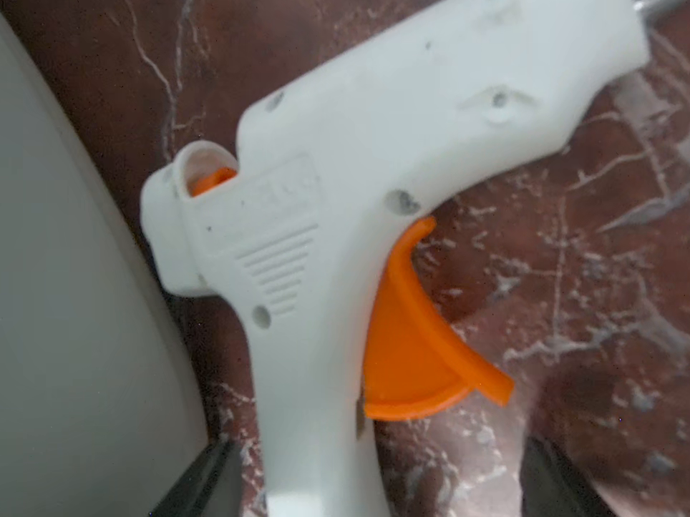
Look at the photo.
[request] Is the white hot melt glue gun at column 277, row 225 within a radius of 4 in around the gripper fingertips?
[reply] Yes.
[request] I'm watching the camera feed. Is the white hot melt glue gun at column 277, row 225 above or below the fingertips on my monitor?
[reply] In the image, the white hot melt glue gun at column 277, row 225 is above the fingertips.
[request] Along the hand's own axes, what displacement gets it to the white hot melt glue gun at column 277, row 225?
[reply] You'd move 2.0 cm to the left, 4.1 cm up and 1.7 cm forward.
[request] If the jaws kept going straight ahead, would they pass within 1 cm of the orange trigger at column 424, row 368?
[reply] No.
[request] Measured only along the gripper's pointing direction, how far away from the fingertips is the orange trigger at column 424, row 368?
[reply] That'd be 0.6 cm.
